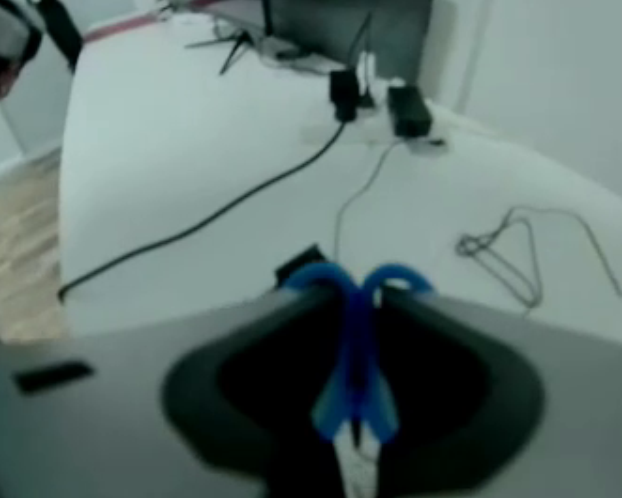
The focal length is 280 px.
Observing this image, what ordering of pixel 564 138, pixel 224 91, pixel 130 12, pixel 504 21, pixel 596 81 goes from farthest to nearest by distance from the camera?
1. pixel 130 12
2. pixel 224 91
3. pixel 564 138
4. pixel 504 21
5. pixel 596 81

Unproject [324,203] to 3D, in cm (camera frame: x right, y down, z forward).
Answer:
(1.5, -5.1, 32.6)

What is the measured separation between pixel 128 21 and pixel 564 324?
209.7cm

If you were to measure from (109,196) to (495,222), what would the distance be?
48.9 centimetres

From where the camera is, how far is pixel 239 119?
1.444 feet

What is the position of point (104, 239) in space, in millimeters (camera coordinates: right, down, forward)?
(-243, 3, 313)

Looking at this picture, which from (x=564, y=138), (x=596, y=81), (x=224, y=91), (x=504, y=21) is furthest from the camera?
(x=224, y=91)

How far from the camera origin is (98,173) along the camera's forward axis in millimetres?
379

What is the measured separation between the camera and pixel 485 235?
0.923 ft

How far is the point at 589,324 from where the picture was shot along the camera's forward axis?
0.689 feet

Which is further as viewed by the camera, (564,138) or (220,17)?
(220,17)

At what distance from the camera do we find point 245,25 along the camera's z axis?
456 mm

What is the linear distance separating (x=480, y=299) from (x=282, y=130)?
35.3 cm

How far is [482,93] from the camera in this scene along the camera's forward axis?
1.351ft

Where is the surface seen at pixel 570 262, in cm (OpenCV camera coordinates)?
(28.0, 3.6, 24.7)

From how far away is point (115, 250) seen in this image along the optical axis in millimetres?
304

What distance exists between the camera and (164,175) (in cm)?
36.8

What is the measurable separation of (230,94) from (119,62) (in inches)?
22.01

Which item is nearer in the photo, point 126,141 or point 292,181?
point 292,181

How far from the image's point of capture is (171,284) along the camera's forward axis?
0.918 ft

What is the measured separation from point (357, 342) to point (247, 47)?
83.8 cm

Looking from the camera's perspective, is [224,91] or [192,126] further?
[224,91]

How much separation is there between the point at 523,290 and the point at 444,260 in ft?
0.281
